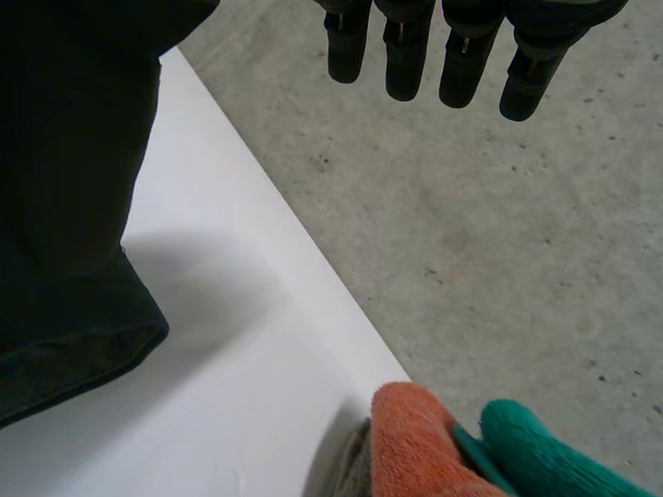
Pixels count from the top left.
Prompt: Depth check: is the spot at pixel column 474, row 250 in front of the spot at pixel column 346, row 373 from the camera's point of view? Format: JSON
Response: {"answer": false}

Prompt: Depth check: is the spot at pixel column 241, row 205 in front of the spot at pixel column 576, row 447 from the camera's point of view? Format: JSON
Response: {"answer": true}

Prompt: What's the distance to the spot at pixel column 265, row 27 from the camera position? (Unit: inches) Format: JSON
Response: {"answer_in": 20.9}

